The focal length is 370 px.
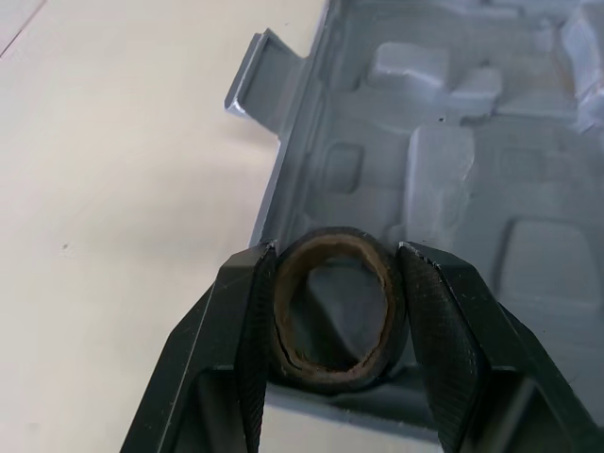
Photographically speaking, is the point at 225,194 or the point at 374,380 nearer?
the point at 374,380

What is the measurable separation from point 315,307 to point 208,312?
0.045 meters

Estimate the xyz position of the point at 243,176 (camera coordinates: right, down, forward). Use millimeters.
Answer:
(-22, -18, 140)

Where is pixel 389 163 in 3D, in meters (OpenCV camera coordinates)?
(0.030, -0.021, 0.130)

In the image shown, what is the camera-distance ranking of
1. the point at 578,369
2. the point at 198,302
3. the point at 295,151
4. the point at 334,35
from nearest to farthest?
the point at 198,302 < the point at 578,369 < the point at 295,151 < the point at 334,35

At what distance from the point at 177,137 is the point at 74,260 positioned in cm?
6.1

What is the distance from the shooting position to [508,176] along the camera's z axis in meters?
0.126

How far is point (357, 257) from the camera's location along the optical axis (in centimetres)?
11.0

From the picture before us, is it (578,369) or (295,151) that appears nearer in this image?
(578,369)

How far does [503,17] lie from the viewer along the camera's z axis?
16.7 cm

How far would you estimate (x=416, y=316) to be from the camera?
86mm

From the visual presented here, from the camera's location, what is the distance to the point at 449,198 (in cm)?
11.3

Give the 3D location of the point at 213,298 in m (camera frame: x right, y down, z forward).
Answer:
(-0.017, 0.014, 0.069)

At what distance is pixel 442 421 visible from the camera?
0.069m

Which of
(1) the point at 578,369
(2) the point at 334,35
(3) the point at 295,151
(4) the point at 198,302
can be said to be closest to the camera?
(4) the point at 198,302

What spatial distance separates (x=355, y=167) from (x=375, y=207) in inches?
0.70

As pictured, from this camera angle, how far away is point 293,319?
10.5 centimetres

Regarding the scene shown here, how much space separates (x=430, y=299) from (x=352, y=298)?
0.103 feet

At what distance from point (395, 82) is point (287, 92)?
4.3 centimetres

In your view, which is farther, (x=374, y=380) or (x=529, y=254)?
(x=529, y=254)

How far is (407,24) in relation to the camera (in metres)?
0.170

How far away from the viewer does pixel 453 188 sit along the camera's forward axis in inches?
4.52

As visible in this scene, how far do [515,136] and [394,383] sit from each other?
101 millimetres
